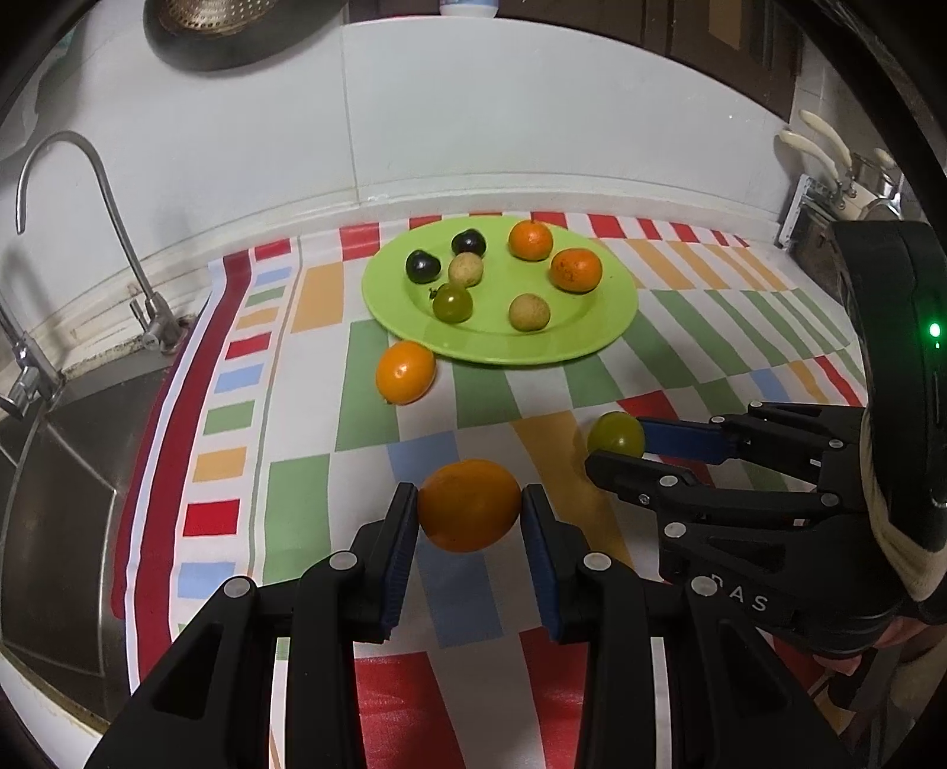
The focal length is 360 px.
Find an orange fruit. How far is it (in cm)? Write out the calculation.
Location: (468, 503)
Edges: (455, 463), (483, 547)
Apparent size = √((483 - 455)² + (547 - 463)²) = 89 px
Real size ≈ 2.9 cm
Depth = focal length · real size / apparent size = 360 · 2.9 / 89 = 11.7 cm
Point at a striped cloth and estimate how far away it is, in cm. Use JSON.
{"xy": [274, 447], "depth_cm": 19.0}
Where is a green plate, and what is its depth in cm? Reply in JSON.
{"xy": [590, 321], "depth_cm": 24.4}
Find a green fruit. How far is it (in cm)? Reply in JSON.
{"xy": [619, 433], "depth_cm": 15.5}
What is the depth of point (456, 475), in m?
0.11
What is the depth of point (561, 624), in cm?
6.4
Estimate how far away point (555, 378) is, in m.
0.22
